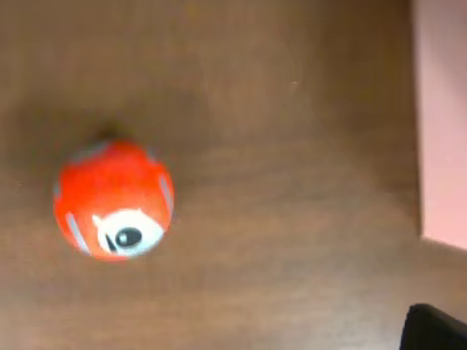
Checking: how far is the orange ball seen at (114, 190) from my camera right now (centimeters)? 19.3 centimeters.
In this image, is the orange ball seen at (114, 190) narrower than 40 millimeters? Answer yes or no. No.
